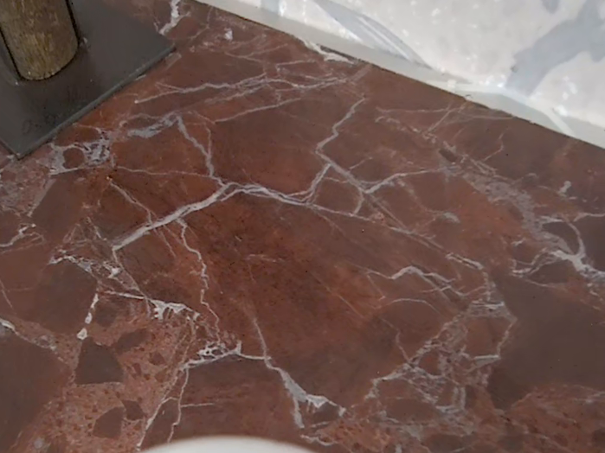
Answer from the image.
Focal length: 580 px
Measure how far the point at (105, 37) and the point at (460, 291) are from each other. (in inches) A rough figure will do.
approximately 13 inches
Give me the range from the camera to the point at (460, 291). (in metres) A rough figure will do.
approximately 0.31 metres
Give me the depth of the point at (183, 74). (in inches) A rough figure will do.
approximately 17 inches
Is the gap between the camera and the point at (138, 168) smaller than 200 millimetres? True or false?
false
